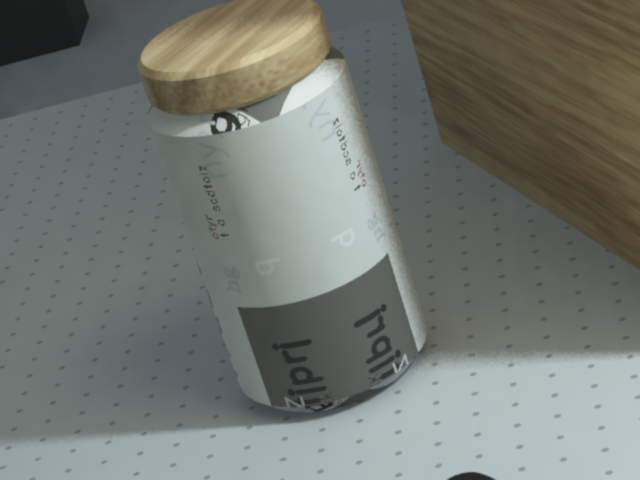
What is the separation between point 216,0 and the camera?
3.936m

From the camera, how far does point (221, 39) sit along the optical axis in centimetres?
69.2

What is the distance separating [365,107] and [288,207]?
0.268m

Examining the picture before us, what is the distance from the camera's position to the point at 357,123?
701 mm

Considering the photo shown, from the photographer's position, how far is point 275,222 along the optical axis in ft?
2.261

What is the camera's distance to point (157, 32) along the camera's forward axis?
3872 mm

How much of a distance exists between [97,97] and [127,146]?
0.251 ft

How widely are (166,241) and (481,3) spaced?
0.177 metres

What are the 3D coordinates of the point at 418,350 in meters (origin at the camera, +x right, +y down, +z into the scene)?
(0.033, 0.037, 0.730)

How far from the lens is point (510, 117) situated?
0.805 metres

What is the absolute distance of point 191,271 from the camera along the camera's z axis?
0.852 m

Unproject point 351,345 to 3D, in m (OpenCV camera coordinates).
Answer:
(0.010, 0.034, 0.710)

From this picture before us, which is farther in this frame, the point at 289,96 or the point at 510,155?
the point at 510,155

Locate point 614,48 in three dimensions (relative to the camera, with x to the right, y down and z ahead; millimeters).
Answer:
(92, -60, 691)

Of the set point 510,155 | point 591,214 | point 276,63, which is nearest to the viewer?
point 276,63

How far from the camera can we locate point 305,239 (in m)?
0.693

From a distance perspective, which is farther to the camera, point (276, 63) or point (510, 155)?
point (510, 155)

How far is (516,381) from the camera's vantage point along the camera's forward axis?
0.707 metres

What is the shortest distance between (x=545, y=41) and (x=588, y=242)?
0.079m

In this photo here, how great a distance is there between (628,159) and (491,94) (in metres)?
0.107

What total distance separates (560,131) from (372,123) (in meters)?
0.179

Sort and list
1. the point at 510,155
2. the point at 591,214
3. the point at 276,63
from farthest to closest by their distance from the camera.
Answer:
the point at 510,155 > the point at 591,214 > the point at 276,63
